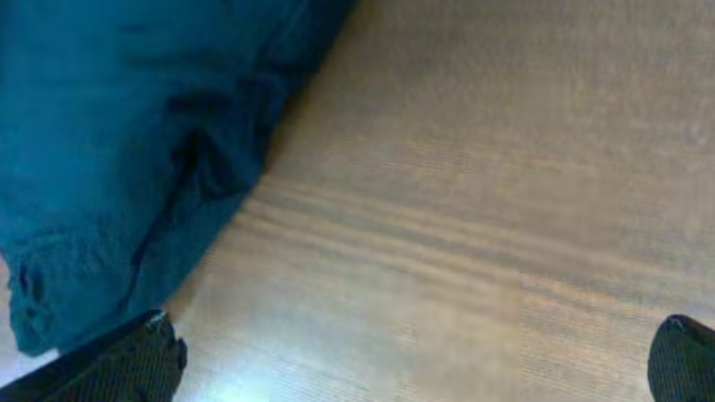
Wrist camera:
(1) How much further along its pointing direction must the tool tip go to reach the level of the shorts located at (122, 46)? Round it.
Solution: 0.28m
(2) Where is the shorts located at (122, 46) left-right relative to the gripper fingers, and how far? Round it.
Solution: 0.21m to the left
